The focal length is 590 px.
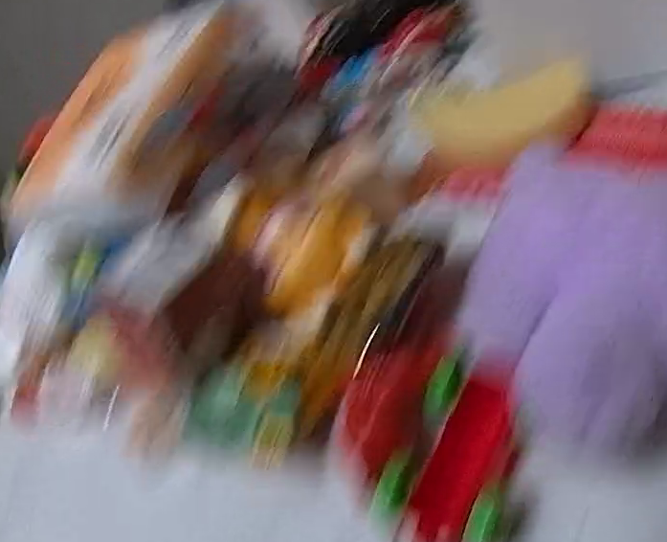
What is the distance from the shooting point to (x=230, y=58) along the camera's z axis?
269mm

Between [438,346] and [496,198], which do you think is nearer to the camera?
[438,346]

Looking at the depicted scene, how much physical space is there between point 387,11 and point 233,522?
0.331m

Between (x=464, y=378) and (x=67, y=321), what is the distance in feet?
0.694

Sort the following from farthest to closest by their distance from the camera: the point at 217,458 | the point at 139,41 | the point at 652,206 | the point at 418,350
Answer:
the point at 139,41 > the point at 217,458 > the point at 418,350 > the point at 652,206

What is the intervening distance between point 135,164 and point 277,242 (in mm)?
69

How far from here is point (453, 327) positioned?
20.1 centimetres

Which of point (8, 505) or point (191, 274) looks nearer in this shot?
point (191, 274)

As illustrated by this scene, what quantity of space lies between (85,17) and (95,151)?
2.619m

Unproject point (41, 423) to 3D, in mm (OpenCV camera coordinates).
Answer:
(-186, 80, 325)

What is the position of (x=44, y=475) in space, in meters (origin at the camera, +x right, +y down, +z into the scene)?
(-0.169, 0.100, 0.289)

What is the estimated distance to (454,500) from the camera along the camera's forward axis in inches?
5.82

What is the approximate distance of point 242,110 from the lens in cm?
27.1

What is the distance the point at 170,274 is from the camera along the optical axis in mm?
218

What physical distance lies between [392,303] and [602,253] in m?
0.073

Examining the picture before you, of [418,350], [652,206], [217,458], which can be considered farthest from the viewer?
[217,458]

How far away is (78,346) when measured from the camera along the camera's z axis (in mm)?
283

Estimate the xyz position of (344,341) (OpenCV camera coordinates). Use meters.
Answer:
(0.004, 0.024, 0.201)

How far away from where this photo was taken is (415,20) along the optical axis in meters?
0.356

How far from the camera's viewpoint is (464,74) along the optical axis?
33.7cm

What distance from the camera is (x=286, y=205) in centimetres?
23.6

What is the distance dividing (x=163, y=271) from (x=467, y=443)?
13.1 cm
